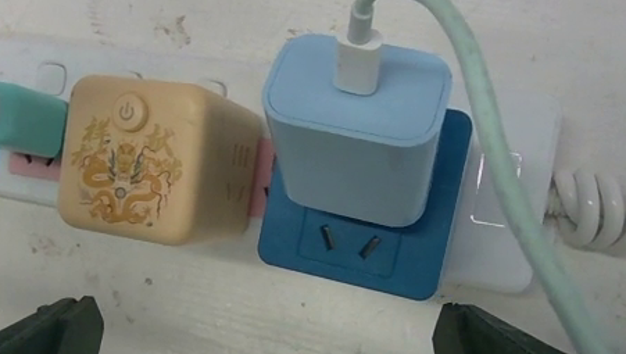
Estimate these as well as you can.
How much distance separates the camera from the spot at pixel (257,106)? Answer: Approximately 26.1 cm.
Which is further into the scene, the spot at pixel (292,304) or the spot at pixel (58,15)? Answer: The spot at pixel (58,15) sits farther back.
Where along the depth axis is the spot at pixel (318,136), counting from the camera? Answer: Approximately 14.2 cm.
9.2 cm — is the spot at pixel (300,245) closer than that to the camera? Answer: no
